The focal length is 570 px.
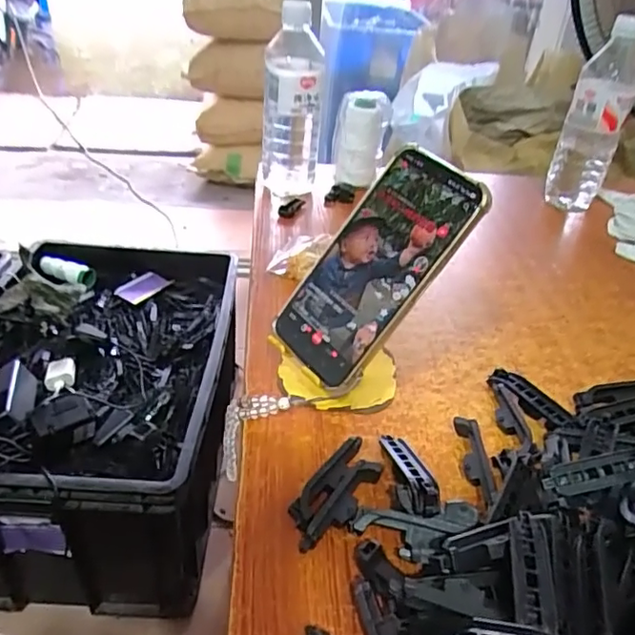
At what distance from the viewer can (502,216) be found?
766 millimetres

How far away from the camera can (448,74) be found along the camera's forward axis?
1.219 m

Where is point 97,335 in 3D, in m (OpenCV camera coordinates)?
(-0.375, 0.030, 0.970)

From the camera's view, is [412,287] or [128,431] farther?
[128,431]

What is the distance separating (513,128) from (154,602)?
1.067m

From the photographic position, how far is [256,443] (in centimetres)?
38.6

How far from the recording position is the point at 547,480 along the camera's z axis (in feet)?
1.124

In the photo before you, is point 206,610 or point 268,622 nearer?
point 268,622

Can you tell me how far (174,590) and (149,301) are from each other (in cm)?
50.2

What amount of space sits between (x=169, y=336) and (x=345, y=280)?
65.5 centimetres

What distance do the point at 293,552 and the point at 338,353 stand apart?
13.2 centimetres

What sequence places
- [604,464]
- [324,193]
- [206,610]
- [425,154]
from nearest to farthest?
[604,464] → [425,154] → [324,193] → [206,610]

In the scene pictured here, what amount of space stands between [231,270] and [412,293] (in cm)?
77.4

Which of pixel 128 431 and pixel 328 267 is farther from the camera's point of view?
pixel 128 431

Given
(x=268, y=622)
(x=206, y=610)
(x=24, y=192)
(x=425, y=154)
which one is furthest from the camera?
(x=24, y=192)

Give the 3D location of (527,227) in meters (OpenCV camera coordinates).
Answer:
(0.272, -0.116, 0.735)

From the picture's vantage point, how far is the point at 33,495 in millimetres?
691

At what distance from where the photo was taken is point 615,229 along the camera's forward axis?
2.376 ft

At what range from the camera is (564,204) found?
2.567ft

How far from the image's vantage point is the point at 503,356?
1.603ft

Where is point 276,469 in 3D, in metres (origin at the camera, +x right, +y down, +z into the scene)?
(-0.027, 0.099, 0.369)

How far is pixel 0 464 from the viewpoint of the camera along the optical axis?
69.1cm

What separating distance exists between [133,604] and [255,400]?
0.626 m
